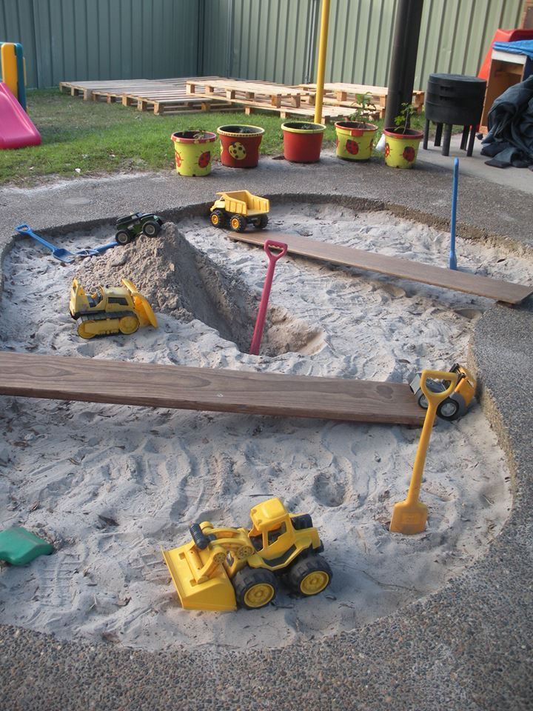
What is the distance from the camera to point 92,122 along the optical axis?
8945mm

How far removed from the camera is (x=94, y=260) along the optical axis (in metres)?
4.66

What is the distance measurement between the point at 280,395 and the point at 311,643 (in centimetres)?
139

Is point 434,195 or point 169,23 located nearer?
point 434,195

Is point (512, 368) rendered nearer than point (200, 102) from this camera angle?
Yes

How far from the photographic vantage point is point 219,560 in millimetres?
2131

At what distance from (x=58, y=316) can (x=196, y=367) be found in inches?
45.2

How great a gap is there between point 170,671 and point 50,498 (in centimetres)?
105

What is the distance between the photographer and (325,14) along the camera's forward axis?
7.28m

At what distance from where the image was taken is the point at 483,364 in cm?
348

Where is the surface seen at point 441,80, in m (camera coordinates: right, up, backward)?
(1.69, 2.66, -6.99)

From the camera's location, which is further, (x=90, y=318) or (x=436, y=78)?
(x=436, y=78)

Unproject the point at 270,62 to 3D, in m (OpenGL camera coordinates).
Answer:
(0.07, 5.10, -12.62)

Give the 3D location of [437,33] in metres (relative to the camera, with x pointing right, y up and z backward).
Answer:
(2.49, 4.68, -10.54)

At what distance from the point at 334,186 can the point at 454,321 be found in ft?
8.24

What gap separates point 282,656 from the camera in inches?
74.2

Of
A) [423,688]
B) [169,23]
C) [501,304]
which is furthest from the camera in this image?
[169,23]

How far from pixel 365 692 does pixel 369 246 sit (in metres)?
4.00

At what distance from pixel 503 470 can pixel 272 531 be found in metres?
1.11

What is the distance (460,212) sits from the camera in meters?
5.81

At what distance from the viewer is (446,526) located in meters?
2.60

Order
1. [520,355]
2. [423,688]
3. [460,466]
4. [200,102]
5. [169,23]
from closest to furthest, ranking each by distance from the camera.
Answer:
[423,688]
[460,466]
[520,355]
[200,102]
[169,23]

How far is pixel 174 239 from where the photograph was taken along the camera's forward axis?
4469 mm
